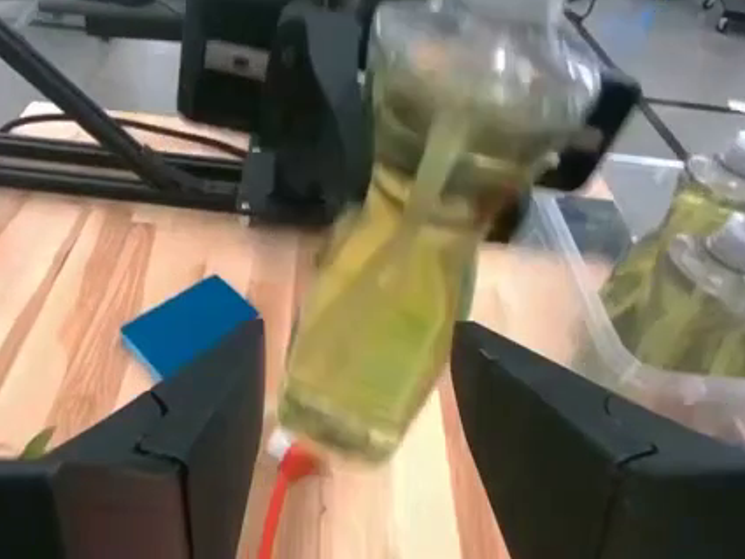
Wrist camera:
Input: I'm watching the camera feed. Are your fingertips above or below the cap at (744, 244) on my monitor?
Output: below
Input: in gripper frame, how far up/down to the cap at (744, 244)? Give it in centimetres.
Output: down by 5.7 cm
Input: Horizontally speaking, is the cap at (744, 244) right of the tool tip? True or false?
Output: true
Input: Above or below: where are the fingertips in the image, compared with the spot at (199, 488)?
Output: above
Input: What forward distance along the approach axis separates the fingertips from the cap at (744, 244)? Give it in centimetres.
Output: 20.3 cm
